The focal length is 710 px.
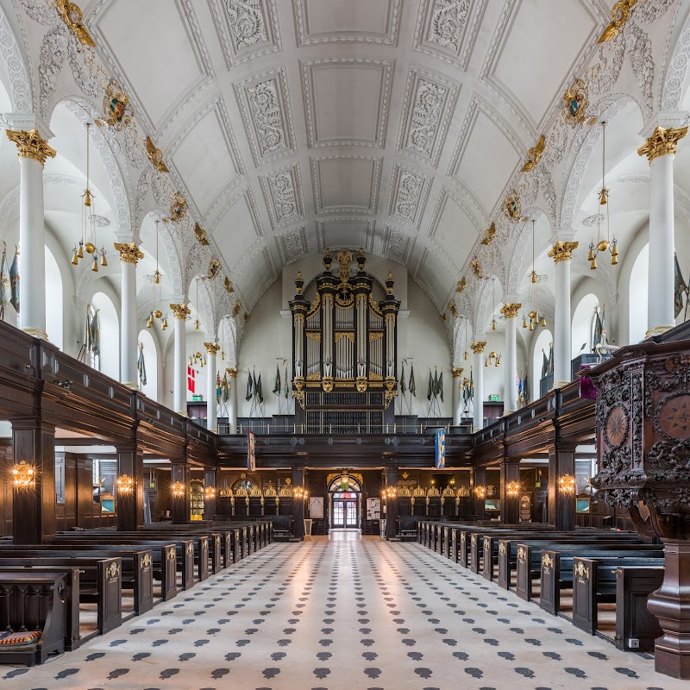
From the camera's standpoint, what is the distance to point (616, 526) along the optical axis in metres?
25.3

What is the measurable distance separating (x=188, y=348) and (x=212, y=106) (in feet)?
56.7

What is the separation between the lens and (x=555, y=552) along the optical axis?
10.3m

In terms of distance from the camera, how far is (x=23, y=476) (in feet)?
36.8

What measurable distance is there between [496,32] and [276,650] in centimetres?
1315

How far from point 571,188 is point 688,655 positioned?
11473 mm

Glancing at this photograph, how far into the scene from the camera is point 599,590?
874 centimetres

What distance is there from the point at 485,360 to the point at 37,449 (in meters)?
24.3

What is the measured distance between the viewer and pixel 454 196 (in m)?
23.1

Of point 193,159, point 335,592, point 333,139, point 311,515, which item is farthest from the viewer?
point 311,515

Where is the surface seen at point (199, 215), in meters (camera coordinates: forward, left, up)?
(22.08, 4.55, 4.06)

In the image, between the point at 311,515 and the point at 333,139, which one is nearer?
the point at 333,139

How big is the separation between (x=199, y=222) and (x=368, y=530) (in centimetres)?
1453

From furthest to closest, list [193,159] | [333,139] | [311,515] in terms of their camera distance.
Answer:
1. [311,515]
2. [333,139]
3. [193,159]

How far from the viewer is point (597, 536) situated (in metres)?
13.6

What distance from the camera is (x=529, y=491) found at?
2902 centimetres

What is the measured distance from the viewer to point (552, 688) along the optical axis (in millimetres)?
6570

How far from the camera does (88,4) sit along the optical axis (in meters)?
12.7

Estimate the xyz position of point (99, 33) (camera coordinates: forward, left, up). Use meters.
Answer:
(13.42, 4.67, 5.93)

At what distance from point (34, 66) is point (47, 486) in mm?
6850

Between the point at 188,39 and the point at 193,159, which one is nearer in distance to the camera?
the point at 188,39

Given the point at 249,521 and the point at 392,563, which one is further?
the point at 249,521

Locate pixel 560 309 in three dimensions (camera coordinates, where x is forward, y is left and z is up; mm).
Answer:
(16938, -5165, 859)
